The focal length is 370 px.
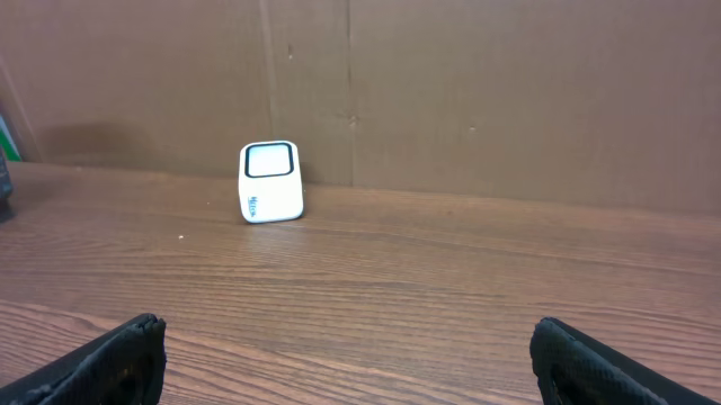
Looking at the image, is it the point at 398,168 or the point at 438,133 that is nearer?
the point at 438,133

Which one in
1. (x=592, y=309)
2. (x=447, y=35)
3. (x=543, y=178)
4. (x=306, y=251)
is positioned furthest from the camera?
(x=543, y=178)

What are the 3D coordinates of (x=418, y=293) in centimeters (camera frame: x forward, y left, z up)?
(39.1, -6.6, -9.8)

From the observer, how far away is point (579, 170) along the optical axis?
0.554 meters

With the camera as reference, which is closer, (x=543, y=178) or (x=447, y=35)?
(x=447, y=35)

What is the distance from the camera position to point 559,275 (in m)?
0.412

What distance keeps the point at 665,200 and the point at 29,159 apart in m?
1.261

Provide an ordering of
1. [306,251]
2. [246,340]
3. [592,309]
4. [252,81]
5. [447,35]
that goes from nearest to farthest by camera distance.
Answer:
[246,340]
[592,309]
[306,251]
[447,35]
[252,81]

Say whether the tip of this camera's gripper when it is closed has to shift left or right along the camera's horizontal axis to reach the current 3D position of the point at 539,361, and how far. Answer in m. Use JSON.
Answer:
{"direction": "right", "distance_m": 0.046}

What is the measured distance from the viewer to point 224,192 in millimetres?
644

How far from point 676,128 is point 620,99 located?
0.285 feet

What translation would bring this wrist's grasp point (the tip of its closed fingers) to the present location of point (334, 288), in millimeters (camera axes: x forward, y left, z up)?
(307, 25, -61)

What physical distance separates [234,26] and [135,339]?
0.620m

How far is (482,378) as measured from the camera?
0.965 ft

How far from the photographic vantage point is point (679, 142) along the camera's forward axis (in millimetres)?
506

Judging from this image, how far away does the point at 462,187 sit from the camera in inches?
24.05

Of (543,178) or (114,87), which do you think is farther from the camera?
(114,87)

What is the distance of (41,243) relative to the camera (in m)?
0.499

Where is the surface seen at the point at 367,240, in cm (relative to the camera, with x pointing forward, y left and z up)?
(49.1, -1.4, -5.3)

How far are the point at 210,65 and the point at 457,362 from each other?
0.601 m

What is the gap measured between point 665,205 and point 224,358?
0.635 metres

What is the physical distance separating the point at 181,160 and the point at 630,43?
76.6 centimetres

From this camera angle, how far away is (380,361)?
31.1cm

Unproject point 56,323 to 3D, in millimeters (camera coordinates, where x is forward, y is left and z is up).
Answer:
(359, 298, -122)

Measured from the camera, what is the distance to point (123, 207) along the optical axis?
595mm

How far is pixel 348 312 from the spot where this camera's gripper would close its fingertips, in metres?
0.282

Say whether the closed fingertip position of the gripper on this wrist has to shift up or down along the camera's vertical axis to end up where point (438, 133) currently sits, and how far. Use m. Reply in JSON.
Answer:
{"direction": "up", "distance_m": 0.143}
